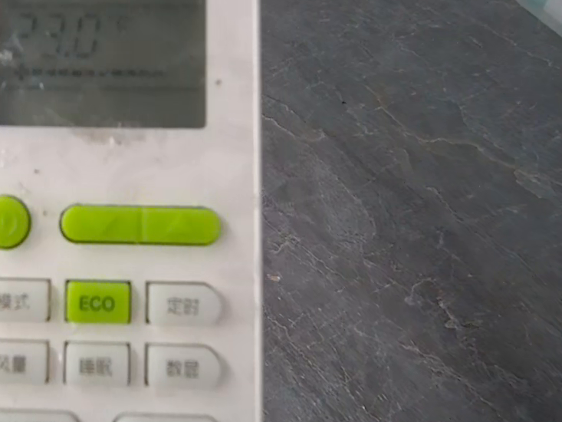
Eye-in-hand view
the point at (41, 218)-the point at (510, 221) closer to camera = the point at (41, 218)
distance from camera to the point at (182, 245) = 3 inches
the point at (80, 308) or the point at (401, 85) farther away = the point at (401, 85)
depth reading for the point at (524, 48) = 23 inches
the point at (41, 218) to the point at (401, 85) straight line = 19 inches
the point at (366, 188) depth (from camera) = 18 inches
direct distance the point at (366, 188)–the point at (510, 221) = 4 inches
